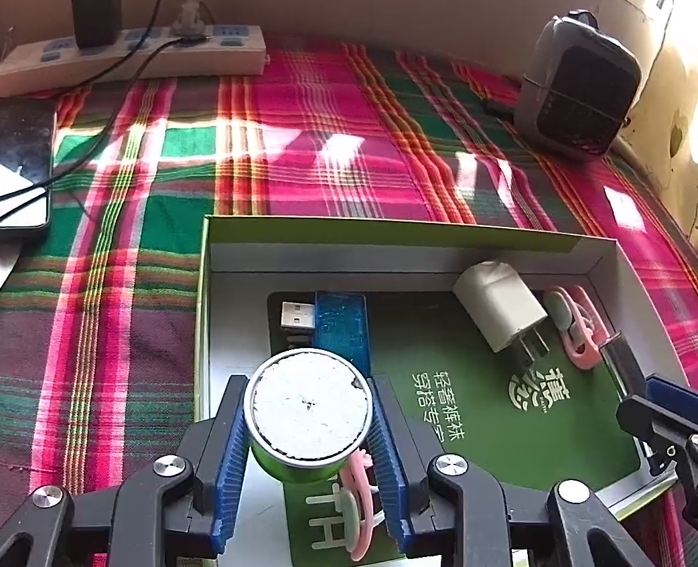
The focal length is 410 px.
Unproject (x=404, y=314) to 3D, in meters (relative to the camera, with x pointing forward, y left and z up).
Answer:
(0.193, -0.026, -0.015)

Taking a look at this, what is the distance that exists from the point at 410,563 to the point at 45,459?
14.1 centimetres

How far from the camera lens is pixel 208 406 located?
0.138 m

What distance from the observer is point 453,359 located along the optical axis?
184 mm

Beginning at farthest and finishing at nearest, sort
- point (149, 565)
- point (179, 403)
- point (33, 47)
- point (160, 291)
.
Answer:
point (33, 47)
point (160, 291)
point (179, 403)
point (149, 565)

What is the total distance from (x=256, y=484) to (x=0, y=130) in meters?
0.265

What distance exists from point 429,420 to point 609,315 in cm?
15.6

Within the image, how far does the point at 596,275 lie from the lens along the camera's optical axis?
24.1 cm

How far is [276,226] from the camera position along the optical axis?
0.169 metres

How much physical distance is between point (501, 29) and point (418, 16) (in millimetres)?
116

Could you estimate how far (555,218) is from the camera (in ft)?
0.943

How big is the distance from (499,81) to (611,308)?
358 mm

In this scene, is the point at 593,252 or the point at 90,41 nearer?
the point at 593,252

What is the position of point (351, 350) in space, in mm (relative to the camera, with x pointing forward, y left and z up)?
(157, -1, -26)

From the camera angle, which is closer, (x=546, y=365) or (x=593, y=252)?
(x=546, y=365)

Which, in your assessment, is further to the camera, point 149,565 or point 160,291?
point 160,291

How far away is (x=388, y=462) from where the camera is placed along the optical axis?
0.279 feet

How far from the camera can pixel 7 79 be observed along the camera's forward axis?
0.759 feet

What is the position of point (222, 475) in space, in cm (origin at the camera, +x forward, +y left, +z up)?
(7.6, 2.5, -4.0)

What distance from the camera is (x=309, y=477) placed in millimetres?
100

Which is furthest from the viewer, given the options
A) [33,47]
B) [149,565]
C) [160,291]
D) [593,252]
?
[33,47]

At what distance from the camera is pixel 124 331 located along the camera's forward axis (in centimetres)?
15.3

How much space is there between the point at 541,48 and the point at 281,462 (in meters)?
0.385
